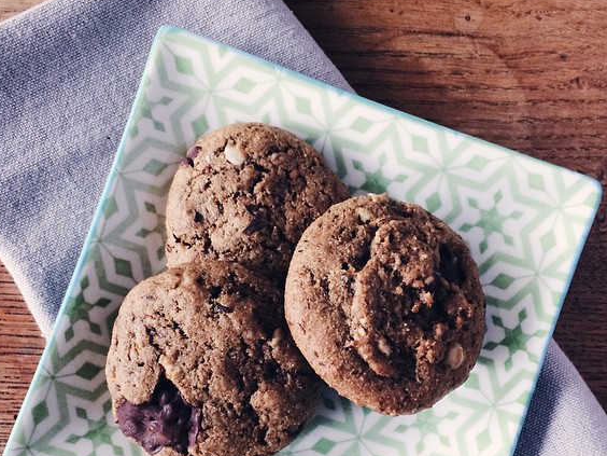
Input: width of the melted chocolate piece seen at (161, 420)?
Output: About 0.024 metres.
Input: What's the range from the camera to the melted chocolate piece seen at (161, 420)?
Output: I'd say 0.315 metres.
